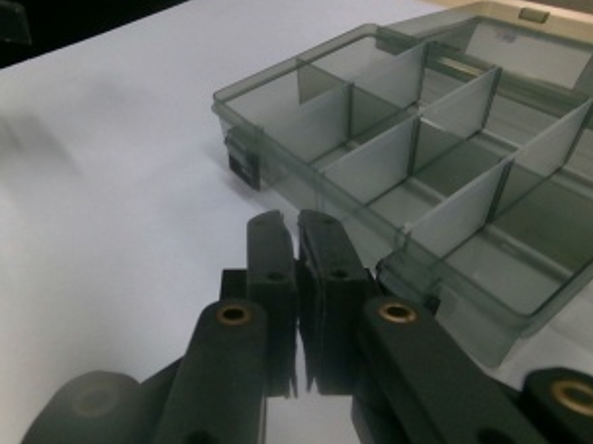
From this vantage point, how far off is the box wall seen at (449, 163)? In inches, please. Close to 8.5 in.
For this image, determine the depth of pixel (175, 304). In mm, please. 199 mm or so.
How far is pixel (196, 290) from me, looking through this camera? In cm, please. Looks like 20.3 cm.
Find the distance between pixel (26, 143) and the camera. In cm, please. Approximately 30.6 cm.
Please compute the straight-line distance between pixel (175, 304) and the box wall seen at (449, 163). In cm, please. It comes to 15.0 cm.
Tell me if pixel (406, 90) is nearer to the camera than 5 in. No.
